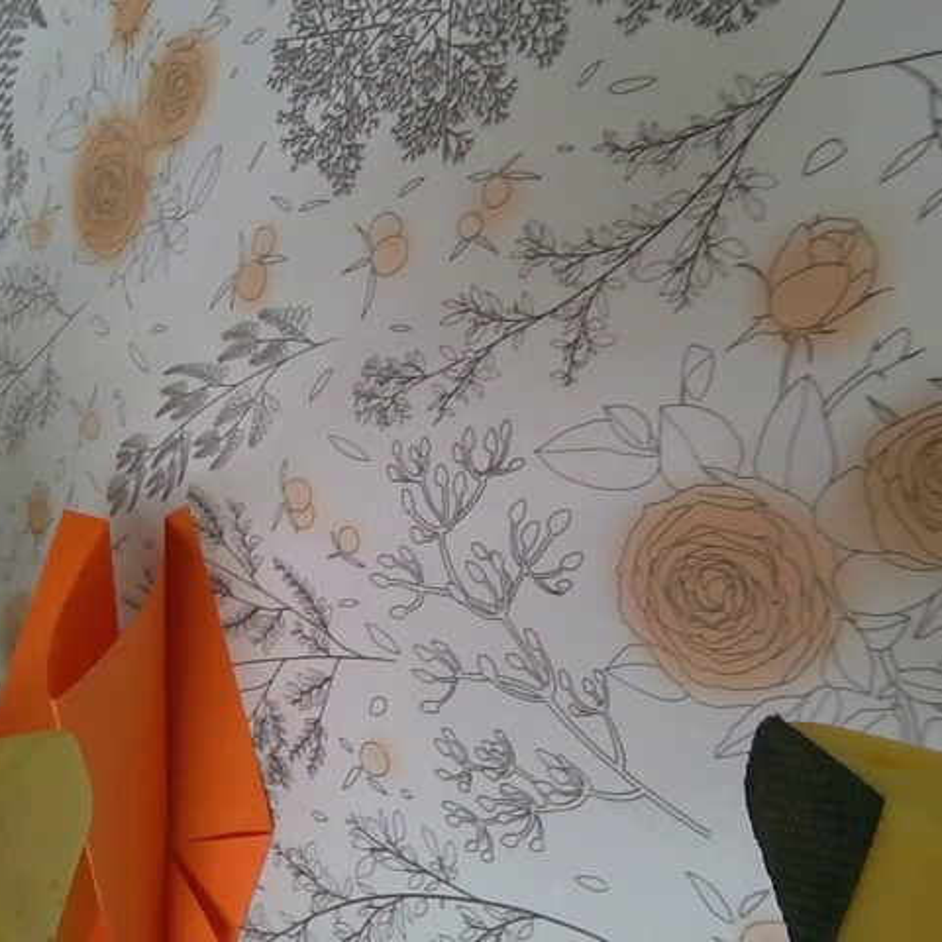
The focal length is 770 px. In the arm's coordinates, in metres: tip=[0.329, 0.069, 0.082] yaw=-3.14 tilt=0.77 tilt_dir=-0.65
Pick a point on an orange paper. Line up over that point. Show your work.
Orange paper: pixel (148, 701)
Where the gripper would land: (639, 647)
Gap right in the image: about -0.136 m
Gap up in the image: about -0.029 m
Image right, in the arm's axes = (cos(yaw), sin(yaw)) = (cos(-3.14), sin(-3.14)) = (-1.000, -0.002)
Image up, in the arm's axes = (-sin(yaw), cos(yaw)) = (0.002, -1.000)
Move = gap right * image right + gap up * image up = -0.136 * (-1.000, -0.002) + (-0.029) * (0.002, -1.000) = (0.136, 0.029) m
New position = tip + move = (0.329, 0.069) + (0.136, 0.029) = (0.465, 0.098) m
Distance to move = sqrt(0.136^2 + 0.029^2) = 0.139 m
Lined up already (within 0.02 m)? 0.139 >= 0.02, so no
